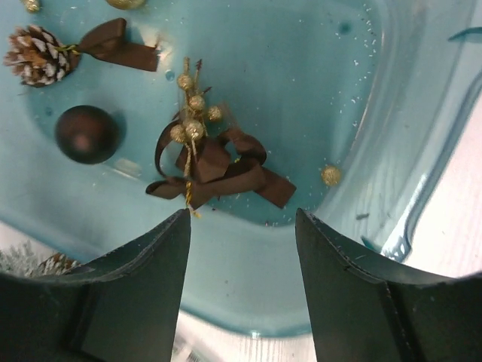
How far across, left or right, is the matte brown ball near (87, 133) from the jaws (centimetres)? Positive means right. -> -11.6
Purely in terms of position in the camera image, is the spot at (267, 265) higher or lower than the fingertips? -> lower
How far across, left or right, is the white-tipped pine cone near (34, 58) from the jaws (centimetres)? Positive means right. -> -16.2
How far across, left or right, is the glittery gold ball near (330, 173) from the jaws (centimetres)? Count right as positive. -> 6.1
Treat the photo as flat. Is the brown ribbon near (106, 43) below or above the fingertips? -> above
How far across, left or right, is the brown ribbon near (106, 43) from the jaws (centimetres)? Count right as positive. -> -10.7
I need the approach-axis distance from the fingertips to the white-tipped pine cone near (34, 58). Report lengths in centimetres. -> 13.6
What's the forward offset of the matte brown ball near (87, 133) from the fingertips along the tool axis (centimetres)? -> 8.6
